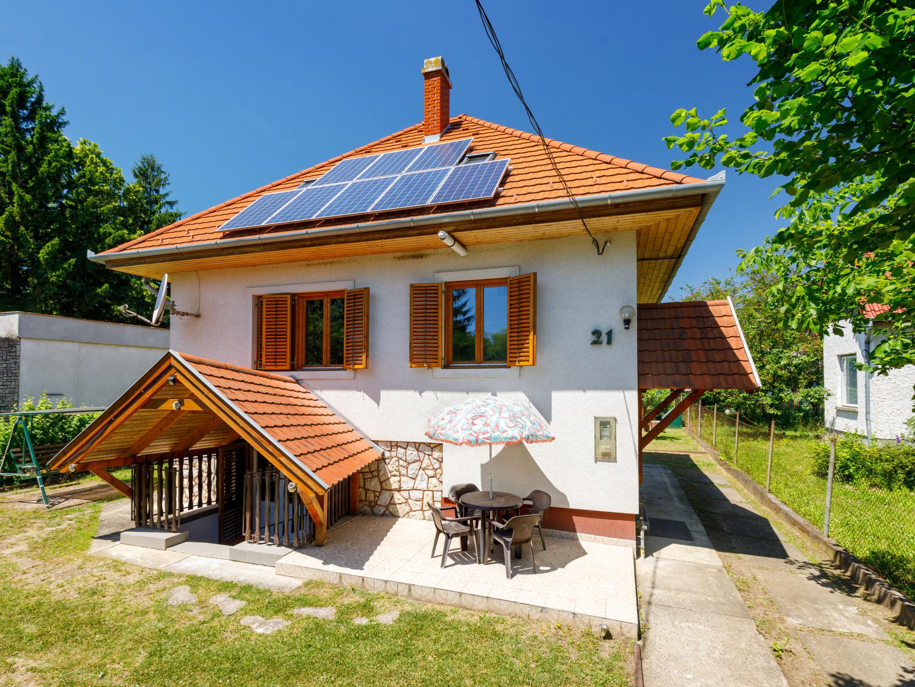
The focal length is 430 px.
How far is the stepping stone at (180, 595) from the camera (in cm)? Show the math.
Opposite edges: (166, 602), (197, 598)
Actual span: about 37.3 cm
Span in pixels = sqrt((197 - 166)^2 + (602 - 598)^2) = 31 px
Depth = focal length * actual span / span in pixels = 430 * 37.3 / 31 = 517.4 cm
